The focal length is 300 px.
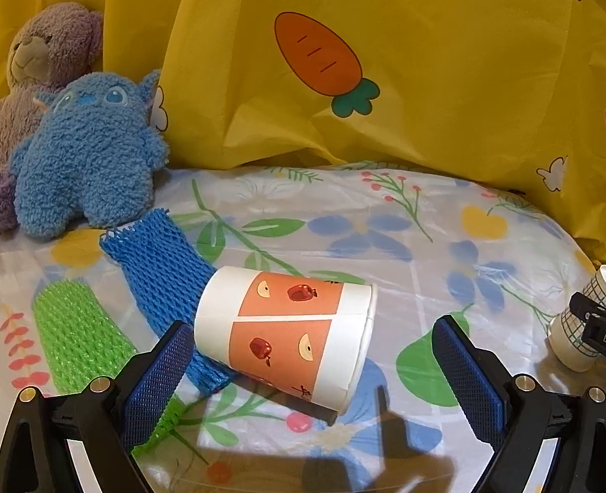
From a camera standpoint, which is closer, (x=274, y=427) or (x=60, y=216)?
(x=274, y=427)

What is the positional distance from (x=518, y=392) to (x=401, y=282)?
18.3 cm

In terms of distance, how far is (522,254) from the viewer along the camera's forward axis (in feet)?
0.886

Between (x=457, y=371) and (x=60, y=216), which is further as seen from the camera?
(x=60, y=216)

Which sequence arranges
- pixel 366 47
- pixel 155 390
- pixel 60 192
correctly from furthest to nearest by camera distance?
pixel 366 47 > pixel 60 192 > pixel 155 390

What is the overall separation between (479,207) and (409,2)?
0.882 feet

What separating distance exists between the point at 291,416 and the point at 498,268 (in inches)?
9.72

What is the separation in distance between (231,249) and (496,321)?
0.769ft

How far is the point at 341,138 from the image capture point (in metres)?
0.383

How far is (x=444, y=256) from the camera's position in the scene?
27.3 centimetres

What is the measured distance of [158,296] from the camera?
191mm

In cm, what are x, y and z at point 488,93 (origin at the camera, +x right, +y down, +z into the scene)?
(21.3, -17.7, 26.4)

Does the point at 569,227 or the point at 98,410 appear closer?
the point at 98,410

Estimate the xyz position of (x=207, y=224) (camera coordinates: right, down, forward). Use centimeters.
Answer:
(-9.0, -2.0, 27.0)

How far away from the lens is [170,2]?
0.244 metres

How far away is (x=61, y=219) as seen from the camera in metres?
0.226

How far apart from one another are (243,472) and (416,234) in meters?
0.263

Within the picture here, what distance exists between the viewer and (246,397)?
0.503 feet

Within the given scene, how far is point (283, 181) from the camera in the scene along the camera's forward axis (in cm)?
33.4

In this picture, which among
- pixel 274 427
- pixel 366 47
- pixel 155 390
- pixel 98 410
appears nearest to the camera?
pixel 98 410

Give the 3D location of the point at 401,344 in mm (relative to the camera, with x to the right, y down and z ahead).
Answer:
(67, 68, 191)

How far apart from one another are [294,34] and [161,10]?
0.172m

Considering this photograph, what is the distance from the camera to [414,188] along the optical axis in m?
0.340
